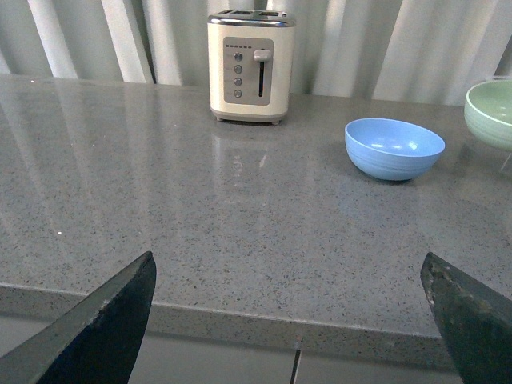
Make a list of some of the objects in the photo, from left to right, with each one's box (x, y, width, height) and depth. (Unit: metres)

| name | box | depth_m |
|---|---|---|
| cream toaster | [207, 10, 88, 114] | 0.524 |
| blue bowl | [345, 118, 100, 63] | 0.499 |
| green bowl | [464, 80, 48, 72] | 0.474 |

